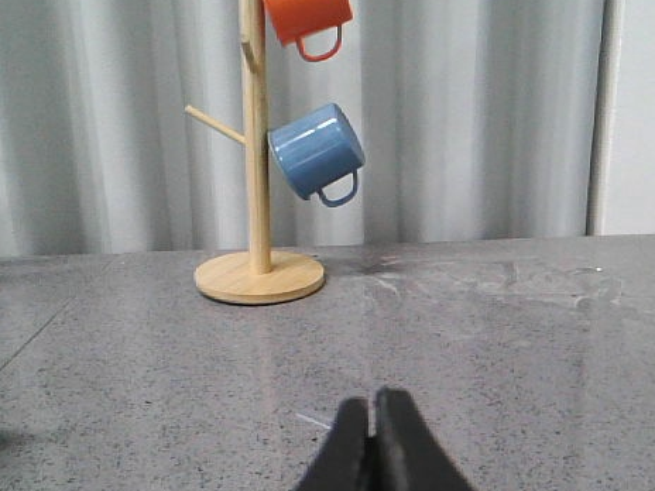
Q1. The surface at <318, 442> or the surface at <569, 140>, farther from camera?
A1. surface at <569, 140>

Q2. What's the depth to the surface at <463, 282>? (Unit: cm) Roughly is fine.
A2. 67

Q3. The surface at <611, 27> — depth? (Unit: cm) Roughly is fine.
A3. 74

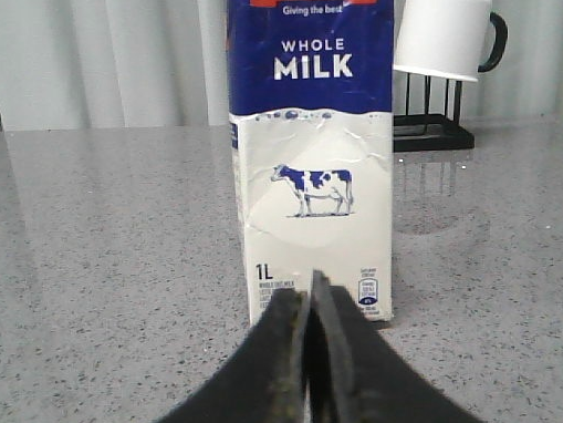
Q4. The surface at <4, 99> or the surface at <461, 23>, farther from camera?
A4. surface at <4, 99>

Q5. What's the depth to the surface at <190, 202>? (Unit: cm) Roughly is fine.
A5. 49

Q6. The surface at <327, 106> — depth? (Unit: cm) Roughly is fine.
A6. 25

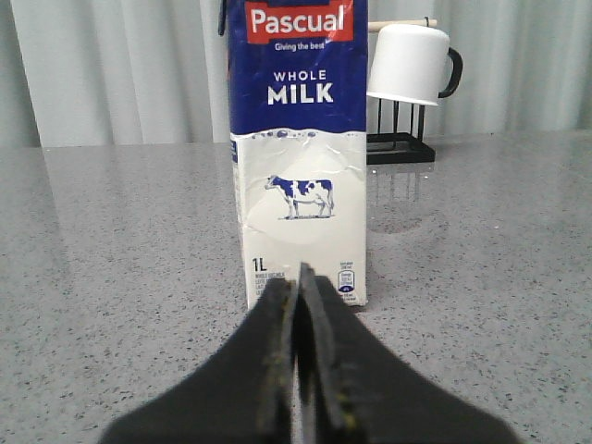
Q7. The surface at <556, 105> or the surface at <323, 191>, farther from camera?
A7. surface at <556, 105>

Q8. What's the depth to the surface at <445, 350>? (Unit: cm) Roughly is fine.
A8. 25

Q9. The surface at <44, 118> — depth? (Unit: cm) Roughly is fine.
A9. 74

